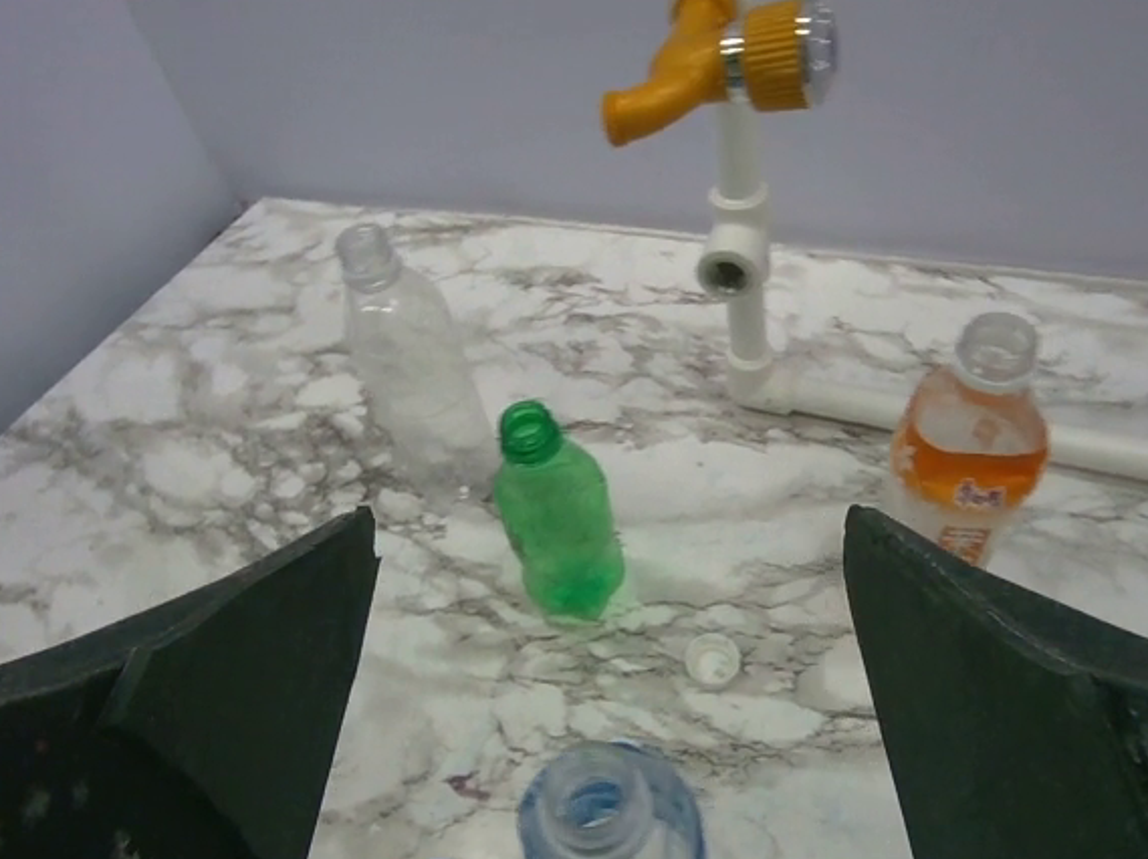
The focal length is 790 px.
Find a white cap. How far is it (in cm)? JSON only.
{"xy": [713, 658], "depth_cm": 45.4}
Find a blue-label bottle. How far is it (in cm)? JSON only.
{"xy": [612, 837], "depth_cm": 23.5}
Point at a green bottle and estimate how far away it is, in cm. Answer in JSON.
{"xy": [559, 517], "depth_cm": 40.4}
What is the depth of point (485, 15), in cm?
64.9
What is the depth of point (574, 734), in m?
0.435
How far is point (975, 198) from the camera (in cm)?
62.9
